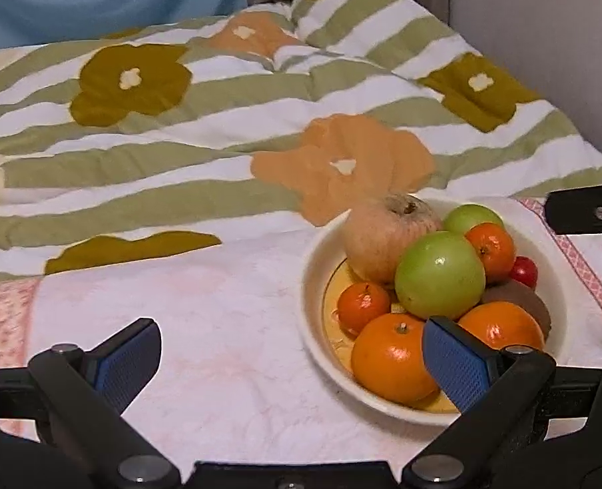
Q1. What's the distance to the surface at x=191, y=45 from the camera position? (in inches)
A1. 37.2

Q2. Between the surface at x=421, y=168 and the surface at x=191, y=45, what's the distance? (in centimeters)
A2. 54.0

